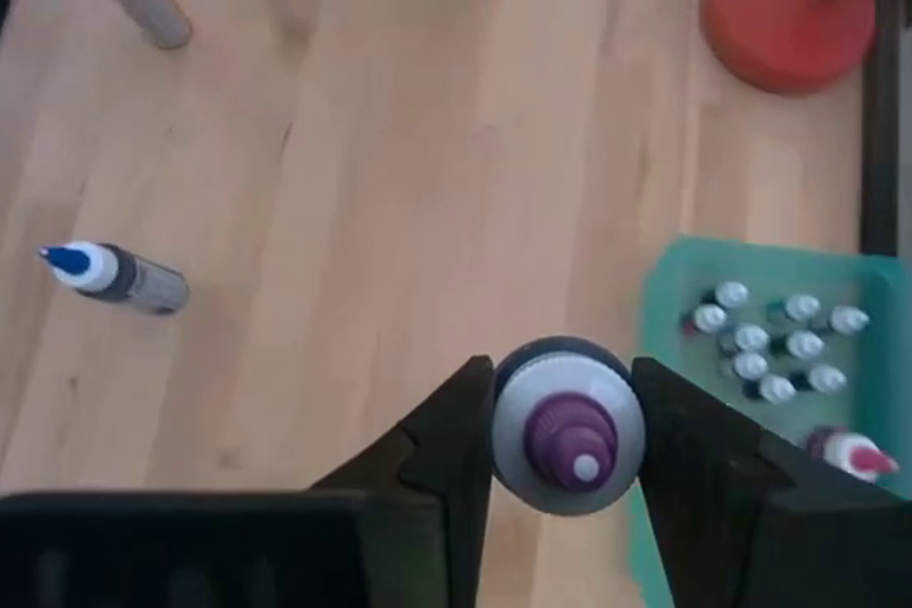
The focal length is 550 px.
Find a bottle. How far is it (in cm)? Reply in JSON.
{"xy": [102, 271], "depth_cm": 31.5}
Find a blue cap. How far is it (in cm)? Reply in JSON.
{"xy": [68, 260], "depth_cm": 30.5}
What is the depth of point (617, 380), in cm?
9.5
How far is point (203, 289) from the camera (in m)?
0.411
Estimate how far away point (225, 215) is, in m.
0.421
